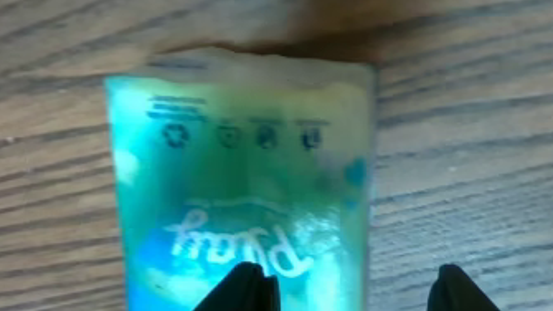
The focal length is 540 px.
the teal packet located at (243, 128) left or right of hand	Left
